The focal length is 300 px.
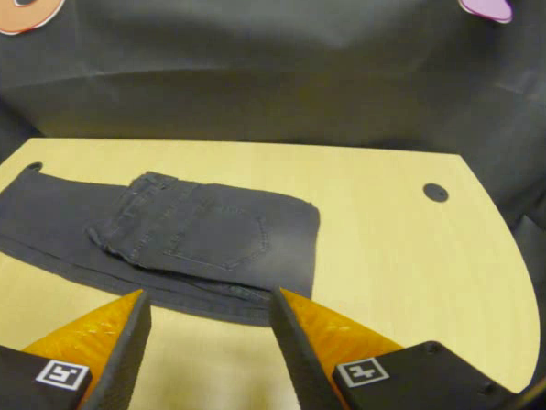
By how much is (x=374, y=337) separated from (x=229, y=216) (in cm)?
31.7

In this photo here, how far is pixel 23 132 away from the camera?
627mm

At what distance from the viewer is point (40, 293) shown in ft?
1.00

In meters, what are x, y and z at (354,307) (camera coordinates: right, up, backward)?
(0.110, -0.148, -0.348)

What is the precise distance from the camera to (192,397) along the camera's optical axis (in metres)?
0.25

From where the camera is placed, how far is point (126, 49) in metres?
0.46

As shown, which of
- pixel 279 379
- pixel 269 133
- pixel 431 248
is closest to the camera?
pixel 279 379

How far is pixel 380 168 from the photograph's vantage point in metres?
0.56

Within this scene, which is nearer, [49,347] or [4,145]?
[49,347]

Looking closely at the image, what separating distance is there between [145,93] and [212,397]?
624 mm

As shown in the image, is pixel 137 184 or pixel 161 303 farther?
pixel 137 184

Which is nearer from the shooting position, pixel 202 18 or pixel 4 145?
pixel 202 18

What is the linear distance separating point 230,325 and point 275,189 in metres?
0.28

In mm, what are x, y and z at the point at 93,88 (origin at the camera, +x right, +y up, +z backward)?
(-400, 300, -531)

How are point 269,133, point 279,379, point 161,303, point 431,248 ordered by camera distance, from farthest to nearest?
point 269,133
point 431,248
point 161,303
point 279,379

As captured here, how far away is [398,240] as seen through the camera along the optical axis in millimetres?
430

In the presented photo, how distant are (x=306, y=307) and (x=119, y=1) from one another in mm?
639

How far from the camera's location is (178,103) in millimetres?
559

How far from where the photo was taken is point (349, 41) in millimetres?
435

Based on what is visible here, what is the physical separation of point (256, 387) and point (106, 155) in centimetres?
60.3

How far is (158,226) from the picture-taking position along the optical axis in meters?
0.38

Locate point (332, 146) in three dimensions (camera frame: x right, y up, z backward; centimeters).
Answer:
(13.1, 13.9, -61.7)

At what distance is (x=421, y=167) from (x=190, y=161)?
0.49 metres
